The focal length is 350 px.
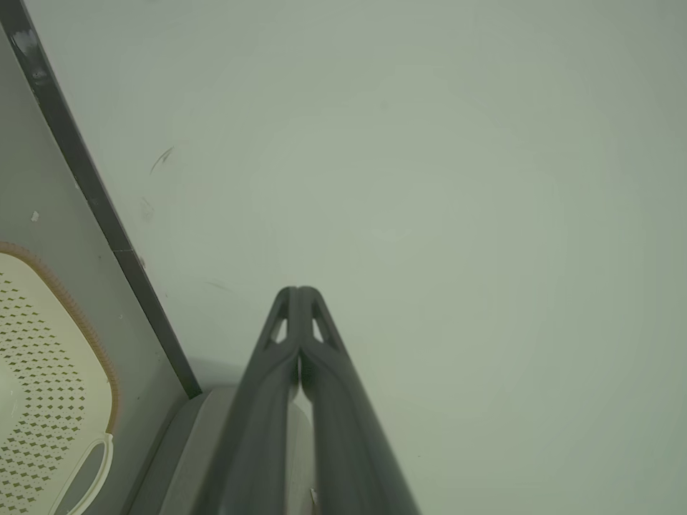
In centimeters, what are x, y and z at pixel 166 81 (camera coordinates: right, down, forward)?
(-24.0, -23.9, 44.4)

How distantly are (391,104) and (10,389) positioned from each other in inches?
23.83

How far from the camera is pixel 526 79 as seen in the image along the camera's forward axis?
43.1 cm

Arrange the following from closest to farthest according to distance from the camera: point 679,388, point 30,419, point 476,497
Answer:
point 30,419, point 679,388, point 476,497

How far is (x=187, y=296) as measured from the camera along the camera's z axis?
0.66 meters

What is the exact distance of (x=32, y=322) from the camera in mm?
353

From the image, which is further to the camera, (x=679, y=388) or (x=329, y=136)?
(x=679, y=388)

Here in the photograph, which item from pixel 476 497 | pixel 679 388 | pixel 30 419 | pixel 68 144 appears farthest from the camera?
pixel 476 497

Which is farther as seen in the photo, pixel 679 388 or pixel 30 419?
pixel 679 388

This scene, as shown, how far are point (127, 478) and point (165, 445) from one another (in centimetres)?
8.1

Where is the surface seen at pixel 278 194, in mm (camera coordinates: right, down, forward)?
(-100, -95, 533)

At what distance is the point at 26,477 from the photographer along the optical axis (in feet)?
1.11

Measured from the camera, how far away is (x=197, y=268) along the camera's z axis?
622 mm

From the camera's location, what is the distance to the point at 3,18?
0.39 meters

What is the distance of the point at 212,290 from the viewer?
64.8cm

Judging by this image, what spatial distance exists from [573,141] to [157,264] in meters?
0.68

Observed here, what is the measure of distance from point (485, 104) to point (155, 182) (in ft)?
1.60

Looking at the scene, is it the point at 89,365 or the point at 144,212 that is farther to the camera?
the point at 144,212

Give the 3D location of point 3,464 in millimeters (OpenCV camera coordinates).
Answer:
(-392, 242, 345)

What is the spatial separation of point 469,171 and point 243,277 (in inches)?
16.04

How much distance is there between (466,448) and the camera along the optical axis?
2.847ft

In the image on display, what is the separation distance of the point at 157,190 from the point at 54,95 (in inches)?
7.73

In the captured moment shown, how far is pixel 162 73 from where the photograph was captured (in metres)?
0.44
